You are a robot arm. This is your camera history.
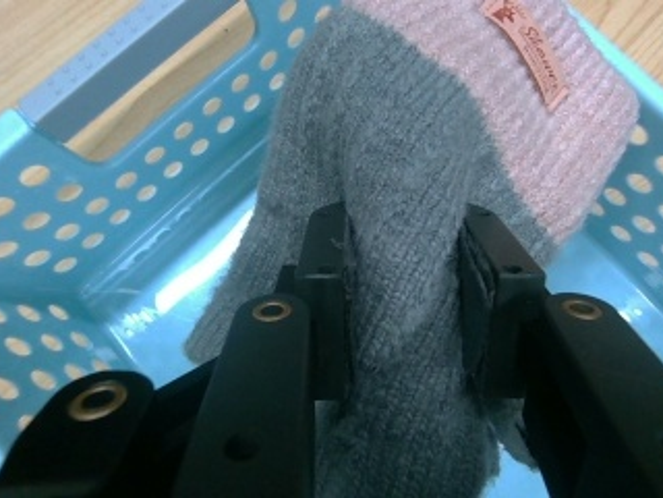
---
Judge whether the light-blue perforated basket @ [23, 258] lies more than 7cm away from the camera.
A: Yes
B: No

A

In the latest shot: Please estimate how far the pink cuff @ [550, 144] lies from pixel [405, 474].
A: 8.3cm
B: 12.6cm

A

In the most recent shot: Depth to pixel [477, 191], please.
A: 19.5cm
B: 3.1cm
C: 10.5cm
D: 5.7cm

C

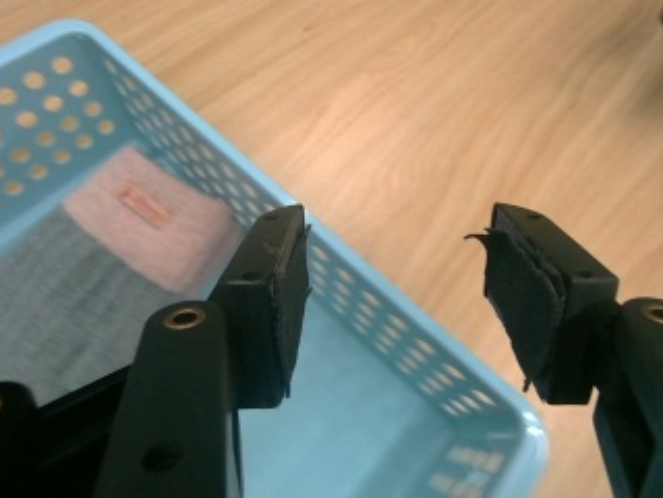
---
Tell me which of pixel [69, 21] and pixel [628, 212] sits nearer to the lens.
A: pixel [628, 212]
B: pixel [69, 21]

B

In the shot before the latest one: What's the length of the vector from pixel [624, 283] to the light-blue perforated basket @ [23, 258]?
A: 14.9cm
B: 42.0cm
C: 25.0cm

C

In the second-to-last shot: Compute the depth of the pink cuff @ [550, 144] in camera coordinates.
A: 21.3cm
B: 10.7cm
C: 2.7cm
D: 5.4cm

B

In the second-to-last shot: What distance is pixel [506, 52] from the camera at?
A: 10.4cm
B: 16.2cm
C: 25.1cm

A

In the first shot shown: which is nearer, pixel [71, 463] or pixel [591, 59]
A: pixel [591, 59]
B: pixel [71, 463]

B

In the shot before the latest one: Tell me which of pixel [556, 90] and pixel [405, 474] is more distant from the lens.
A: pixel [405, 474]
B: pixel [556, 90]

B

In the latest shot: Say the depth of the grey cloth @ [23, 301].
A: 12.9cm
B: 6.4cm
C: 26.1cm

C

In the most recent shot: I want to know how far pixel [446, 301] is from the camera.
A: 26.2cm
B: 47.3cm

A

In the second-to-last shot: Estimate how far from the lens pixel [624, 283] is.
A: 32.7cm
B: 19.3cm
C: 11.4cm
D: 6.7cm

B

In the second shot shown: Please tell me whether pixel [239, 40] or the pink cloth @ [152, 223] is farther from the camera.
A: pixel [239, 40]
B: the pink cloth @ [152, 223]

A

